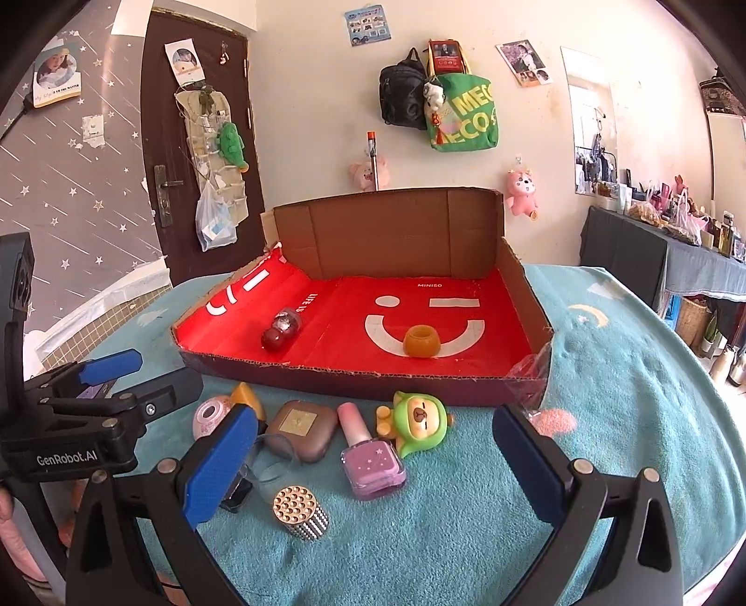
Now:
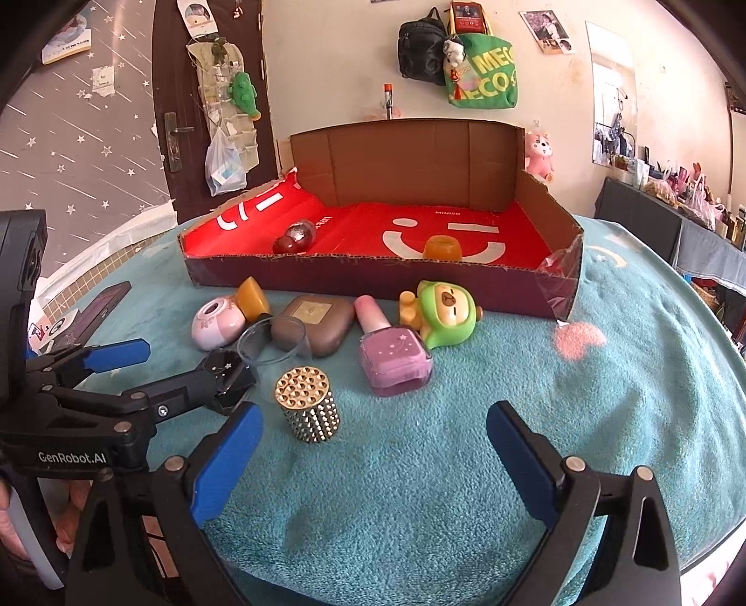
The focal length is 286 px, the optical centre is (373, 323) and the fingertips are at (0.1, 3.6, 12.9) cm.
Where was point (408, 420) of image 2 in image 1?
[384, 521]
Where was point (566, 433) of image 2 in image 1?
[524, 526]
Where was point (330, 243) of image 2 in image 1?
[315, 332]
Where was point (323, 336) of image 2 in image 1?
[310, 447]
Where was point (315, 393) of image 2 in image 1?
[305, 510]
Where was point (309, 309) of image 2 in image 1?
[297, 419]
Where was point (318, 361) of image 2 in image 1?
[307, 468]
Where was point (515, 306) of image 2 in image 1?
[488, 403]
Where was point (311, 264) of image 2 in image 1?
[296, 373]
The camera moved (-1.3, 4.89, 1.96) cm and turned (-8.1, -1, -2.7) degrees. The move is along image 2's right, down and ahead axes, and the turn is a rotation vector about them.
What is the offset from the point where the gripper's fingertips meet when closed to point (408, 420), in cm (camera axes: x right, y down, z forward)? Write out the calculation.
In image 1: (384, 521)
Lens distortion: too large to triangulate
Depth by eye ≈ 13.7 cm
Right of the camera ≈ 1.7 cm
Down from the camera ≈ 4.8 cm
From the fingertips = (right, down, depth) - fingertips = (1.7, 4.8, 13.7) - (0.1, 3.6, 12.9) = (1.6, 1.2, 0.8) cm
Between the fingers? maybe
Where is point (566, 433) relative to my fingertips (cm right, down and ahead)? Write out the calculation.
In image 1: (524, 526)
Lens distortion: large, but it has little effect on this depth
Without the rotation = (524, 526) rotated by (8.1, 1, 2.7) degrees = (509, 478)
Shift in x = 509 - 566 = -57 px
Pixels from centre = 509 - 373 = 136 px
Depth = (focal length * move right - pixels from centre * move ahead) / shift = (286 * (-1.3) - 136 * 1.96) / (-57) = (-371.8 - 266.56) / (-57) = -638.36 / (-57) = 11.2 cm
Right of the camera ≈ 9.7 cm
Down from the camera ≈ 5.5 cm
From the fingertips = (right, down, depth) - fingertips = (9.7, 5.5, 11.2) - (0.1, 3.6, 12.9) = (9.6, 1.9, -1.7) cm
Between the fingers? no
